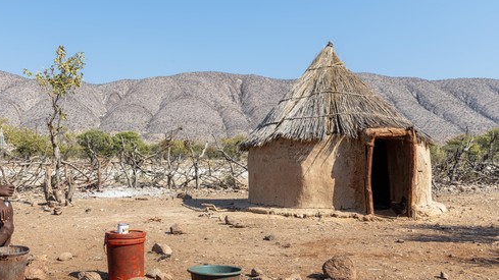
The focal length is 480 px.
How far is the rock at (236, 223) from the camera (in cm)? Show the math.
Edges: (224, 216), (245, 227)
Real span ~ 40.7 cm
Apparent span = sqrt((245 - 224)**2 + (227 - 216)**2) = 24 px
Depth = focal length * real span / apparent span = 480 * 40.7 / 24 = 814.0 cm
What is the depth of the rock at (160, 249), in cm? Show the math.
Edges: (152, 246), (173, 252)
Real span ~ 26.6 cm
Apparent span = sqrt((173 - 152)**2 + (252 - 246)**2) = 22 px
Depth = focal length * real span / apparent span = 480 * 26.6 / 22 = 580.4 cm
